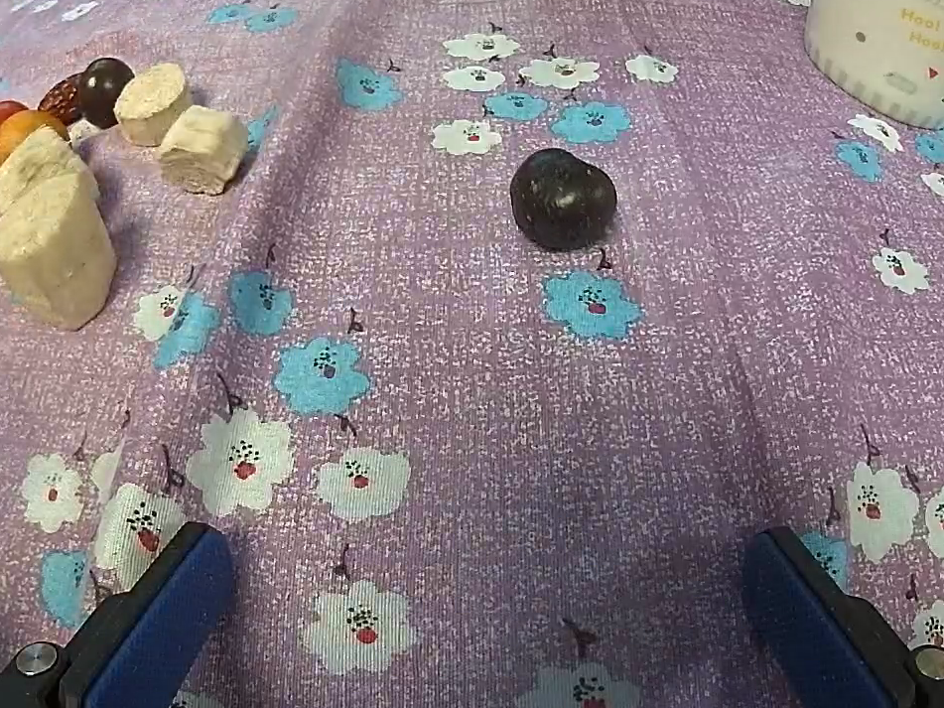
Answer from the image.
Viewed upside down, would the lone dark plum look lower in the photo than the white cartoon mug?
no
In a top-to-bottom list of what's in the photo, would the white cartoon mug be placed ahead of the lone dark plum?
yes
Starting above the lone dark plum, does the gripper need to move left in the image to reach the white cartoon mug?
no
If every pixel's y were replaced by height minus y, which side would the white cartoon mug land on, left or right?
right
